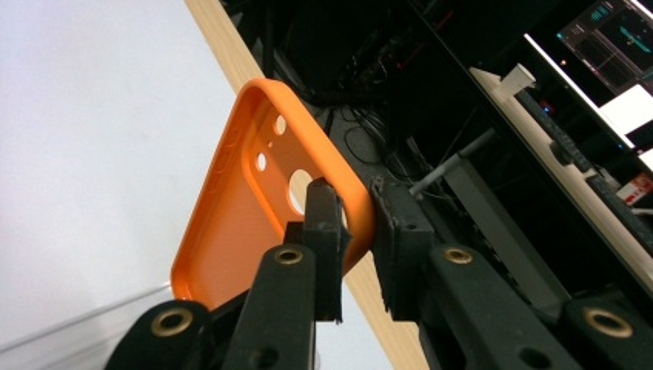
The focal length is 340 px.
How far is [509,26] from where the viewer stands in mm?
1295

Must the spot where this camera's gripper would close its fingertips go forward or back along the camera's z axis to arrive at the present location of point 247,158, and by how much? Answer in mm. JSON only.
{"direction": "forward", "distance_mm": 29}

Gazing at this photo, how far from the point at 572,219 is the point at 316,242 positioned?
37.25 inches

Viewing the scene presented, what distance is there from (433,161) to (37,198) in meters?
1.744

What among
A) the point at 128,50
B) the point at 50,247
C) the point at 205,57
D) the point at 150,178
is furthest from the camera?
the point at 205,57

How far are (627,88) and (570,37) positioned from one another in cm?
26.0

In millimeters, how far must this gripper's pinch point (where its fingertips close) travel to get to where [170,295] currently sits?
233

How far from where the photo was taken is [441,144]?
68.89 inches

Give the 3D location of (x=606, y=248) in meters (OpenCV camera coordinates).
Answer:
(0.646, 0.149, 0.765)

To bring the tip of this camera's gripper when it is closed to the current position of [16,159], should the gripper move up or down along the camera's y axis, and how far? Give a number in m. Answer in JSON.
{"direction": "up", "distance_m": 0.027}

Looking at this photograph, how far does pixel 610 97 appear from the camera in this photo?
114.5cm

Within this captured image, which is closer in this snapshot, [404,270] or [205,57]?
[404,270]

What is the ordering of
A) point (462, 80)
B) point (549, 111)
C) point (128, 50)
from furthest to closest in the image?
1. point (549, 111)
2. point (462, 80)
3. point (128, 50)

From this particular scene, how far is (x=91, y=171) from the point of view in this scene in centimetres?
30.0

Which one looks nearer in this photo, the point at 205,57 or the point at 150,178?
the point at 150,178

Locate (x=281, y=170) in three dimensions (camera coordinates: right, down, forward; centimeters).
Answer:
(-1.6, -0.5, 12.2)

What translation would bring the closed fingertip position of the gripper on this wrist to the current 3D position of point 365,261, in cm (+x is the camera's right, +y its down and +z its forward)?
(4.4, 9.6, 33.5)

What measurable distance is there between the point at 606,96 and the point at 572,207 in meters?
0.631

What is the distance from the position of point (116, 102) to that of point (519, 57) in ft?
4.702

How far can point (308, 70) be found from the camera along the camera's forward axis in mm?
1679

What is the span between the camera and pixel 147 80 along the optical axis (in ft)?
1.299

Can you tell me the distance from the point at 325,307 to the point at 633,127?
1.481 metres

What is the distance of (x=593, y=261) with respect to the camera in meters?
1.386

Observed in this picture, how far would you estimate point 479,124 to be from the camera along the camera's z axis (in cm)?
159.3

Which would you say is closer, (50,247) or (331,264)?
(331,264)

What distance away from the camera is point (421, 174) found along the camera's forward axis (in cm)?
195.8

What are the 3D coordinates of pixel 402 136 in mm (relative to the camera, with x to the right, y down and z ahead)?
(396, -246, 1725)
